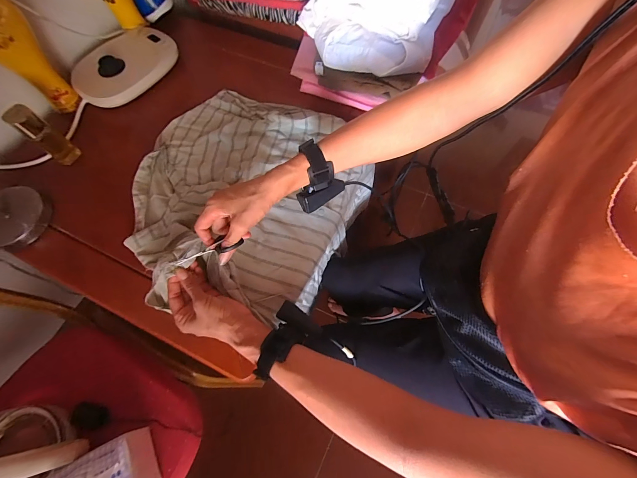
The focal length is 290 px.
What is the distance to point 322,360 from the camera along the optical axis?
372mm

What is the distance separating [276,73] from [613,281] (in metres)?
0.673

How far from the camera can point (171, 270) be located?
418mm

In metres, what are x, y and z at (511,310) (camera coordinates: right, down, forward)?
(0.188, 0.070, 0.285)

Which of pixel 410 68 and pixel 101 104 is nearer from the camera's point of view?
pixel 410 68

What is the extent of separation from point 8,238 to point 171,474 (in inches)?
19.04

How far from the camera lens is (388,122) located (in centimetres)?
37.2

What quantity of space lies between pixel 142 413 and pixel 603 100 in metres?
0.729

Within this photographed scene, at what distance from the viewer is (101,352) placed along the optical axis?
58.1 centimetres

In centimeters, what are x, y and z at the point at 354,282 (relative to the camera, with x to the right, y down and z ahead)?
(6.8, 8.3, 55.6)

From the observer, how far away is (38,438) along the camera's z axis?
0.506 meters

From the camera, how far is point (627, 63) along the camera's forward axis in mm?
175

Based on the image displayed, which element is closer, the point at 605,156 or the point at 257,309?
the point at 605,156

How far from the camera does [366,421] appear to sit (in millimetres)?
297

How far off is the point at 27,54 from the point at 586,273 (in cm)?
81.2

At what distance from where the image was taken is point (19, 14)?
18.94 inches

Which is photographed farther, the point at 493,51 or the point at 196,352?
the point at 196,352

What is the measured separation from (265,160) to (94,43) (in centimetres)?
42.9

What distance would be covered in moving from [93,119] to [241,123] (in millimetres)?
312

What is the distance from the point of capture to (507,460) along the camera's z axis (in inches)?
8.03

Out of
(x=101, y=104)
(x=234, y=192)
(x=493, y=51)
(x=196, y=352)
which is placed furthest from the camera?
(x=101, y=104)

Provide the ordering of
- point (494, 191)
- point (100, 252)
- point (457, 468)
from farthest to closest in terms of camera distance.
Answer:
point (494, 191) → point (100, 252) → point (457, 468)

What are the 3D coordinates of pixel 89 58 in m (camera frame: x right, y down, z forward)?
(-0.463, -0.365, 0.594)
